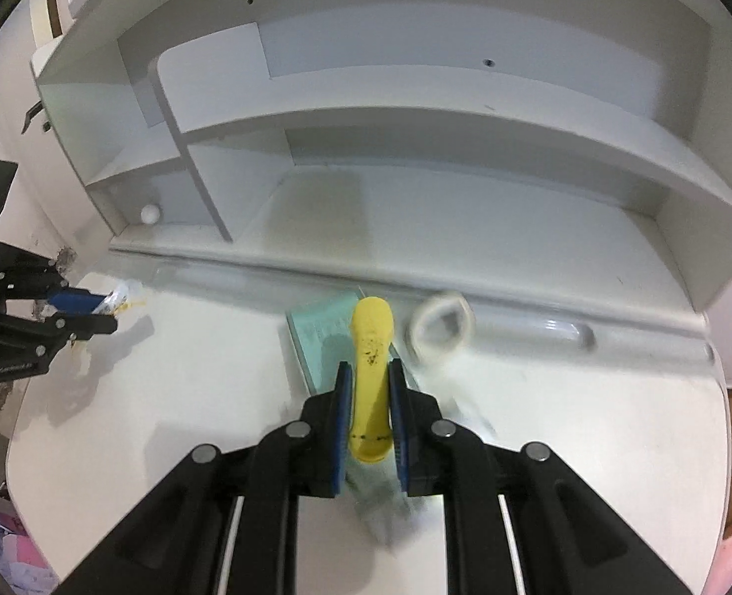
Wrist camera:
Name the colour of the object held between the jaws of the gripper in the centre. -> It is yellow.
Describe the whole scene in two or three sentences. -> A black gripper holds an elongated object with rounded ends above a white desk with curved shelving at the back. A teal, box-like item, a pale ring and some blurry items lie on the desk. Part of another black gripper reaches in from the left edge, holding something small.
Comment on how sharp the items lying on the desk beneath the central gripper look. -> They look blurry, especially those lower down behind the gripper.
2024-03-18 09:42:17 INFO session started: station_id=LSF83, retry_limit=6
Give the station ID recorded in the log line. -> LSF83
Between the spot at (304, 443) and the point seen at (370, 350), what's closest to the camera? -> the spot at (304, 443)
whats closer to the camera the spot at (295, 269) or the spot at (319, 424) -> the spot at (319, 424)
